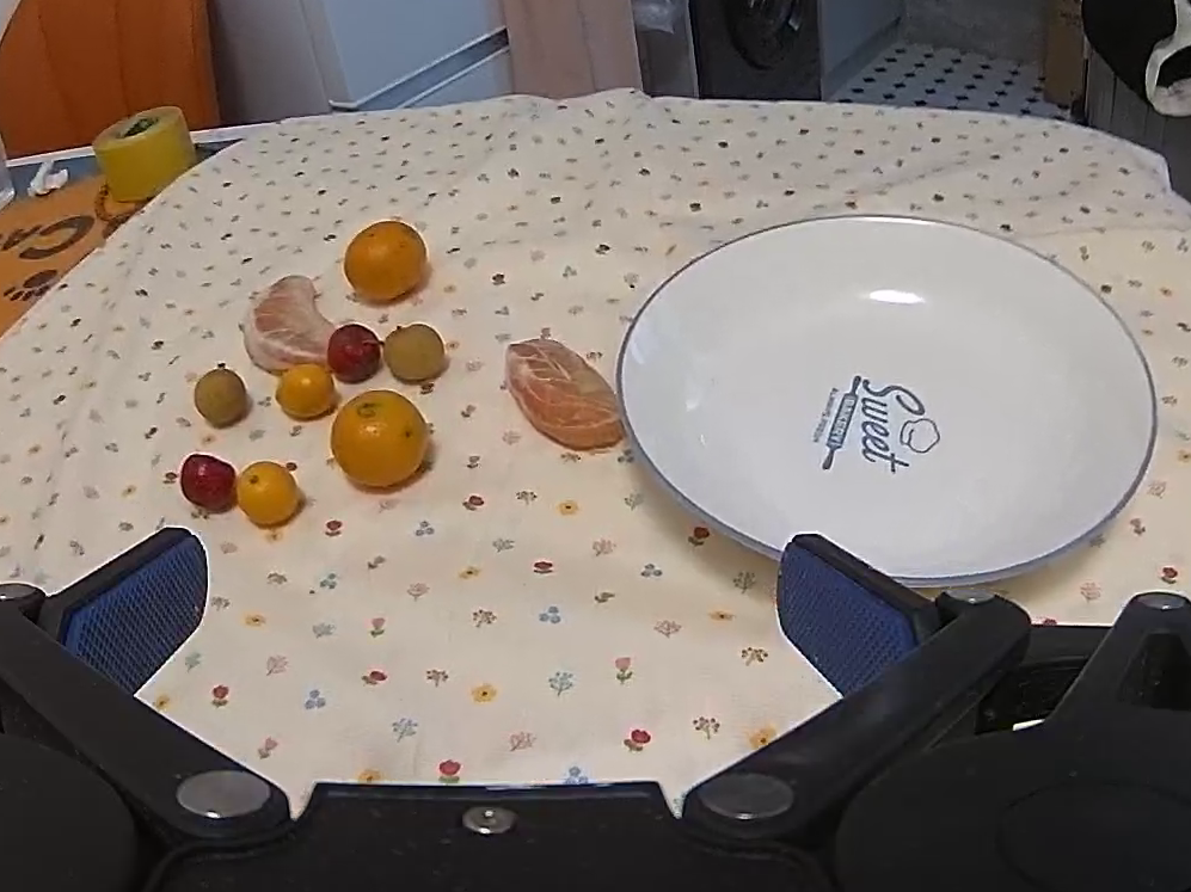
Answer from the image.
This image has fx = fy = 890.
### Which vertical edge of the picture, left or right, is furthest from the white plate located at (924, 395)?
left

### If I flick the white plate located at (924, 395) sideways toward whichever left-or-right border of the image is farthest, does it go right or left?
left

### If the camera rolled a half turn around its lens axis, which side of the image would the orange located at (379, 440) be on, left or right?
right

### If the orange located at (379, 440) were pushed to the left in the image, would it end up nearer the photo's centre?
no

